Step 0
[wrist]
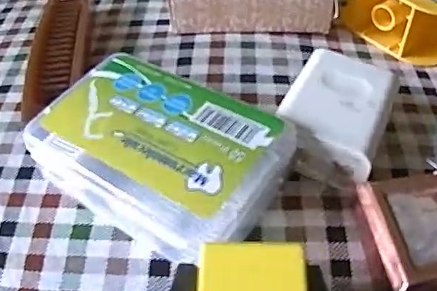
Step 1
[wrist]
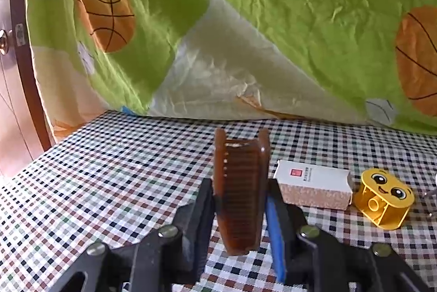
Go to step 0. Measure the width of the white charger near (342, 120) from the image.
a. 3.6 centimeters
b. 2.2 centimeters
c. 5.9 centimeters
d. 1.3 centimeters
a
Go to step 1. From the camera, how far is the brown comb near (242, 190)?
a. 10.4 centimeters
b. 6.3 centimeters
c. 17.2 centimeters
a
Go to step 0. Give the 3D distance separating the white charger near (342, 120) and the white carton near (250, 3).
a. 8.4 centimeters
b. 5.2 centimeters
a
